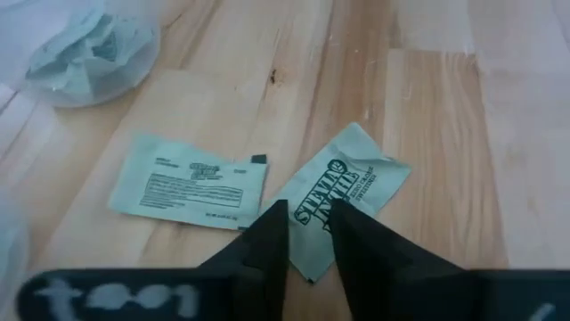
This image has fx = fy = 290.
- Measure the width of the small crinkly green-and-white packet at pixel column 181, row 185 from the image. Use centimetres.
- 2.7 cm
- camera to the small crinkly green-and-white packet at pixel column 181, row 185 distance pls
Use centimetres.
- 10.0 cm
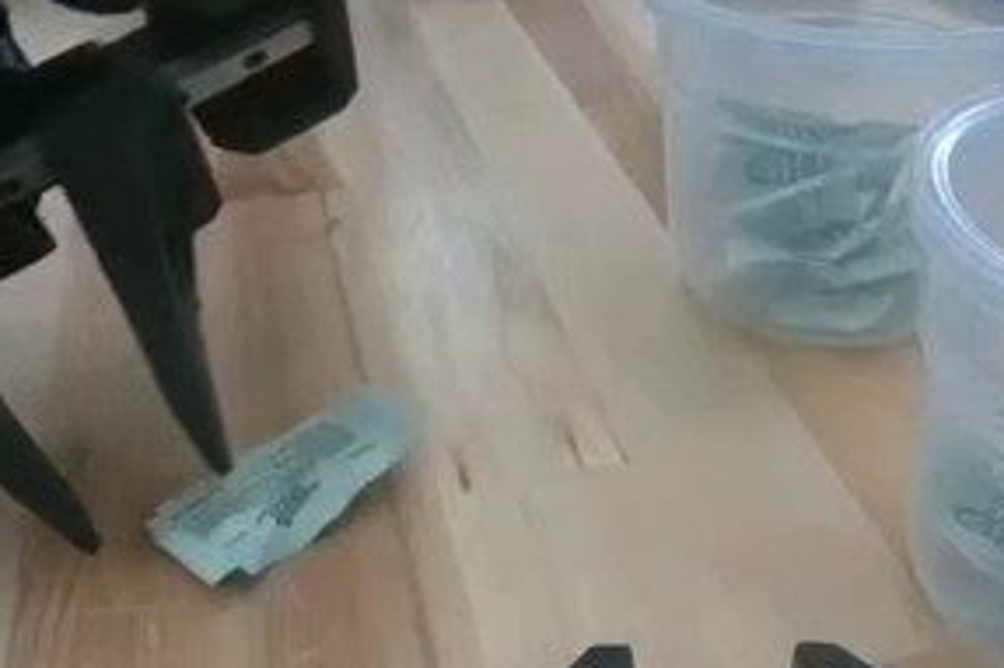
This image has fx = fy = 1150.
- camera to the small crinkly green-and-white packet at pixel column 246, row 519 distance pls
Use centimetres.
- 24.5 cm
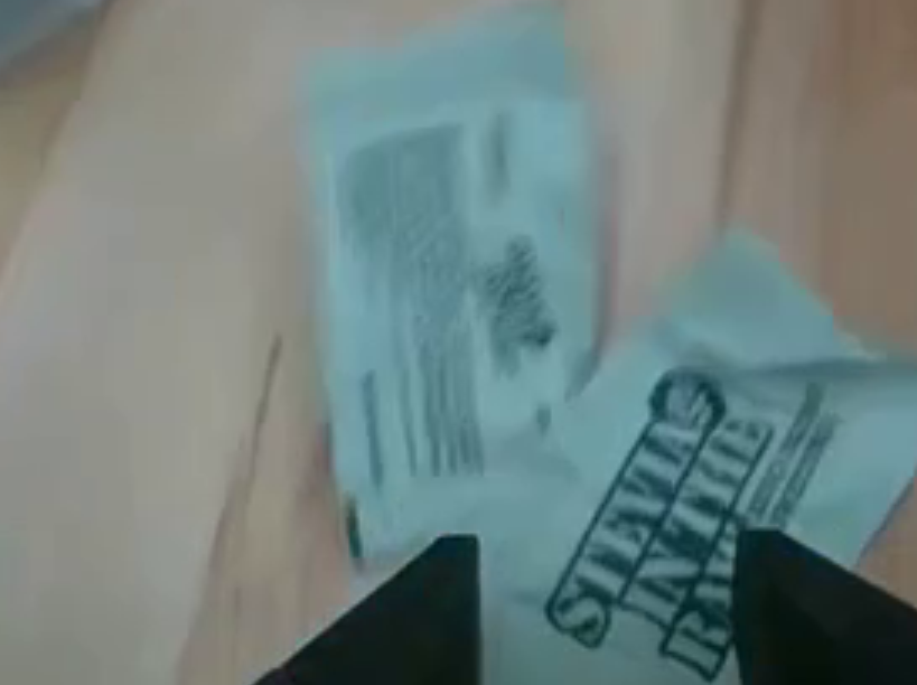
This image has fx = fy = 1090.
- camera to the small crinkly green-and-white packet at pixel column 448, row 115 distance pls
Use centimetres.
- 14.1 cm
